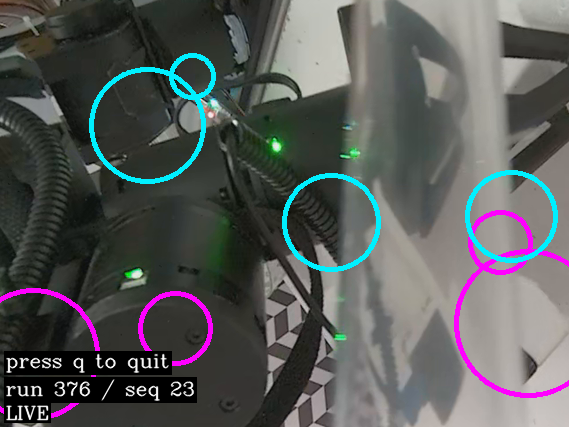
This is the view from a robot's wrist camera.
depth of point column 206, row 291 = 18.8 cm.
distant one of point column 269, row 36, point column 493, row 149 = Point column 269, row 36.
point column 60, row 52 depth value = 44.1 cm.
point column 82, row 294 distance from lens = 20.1 cm.
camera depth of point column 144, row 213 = 22.3 cm.
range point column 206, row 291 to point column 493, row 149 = 13.9 cm.
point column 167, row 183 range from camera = 24.5 cm.
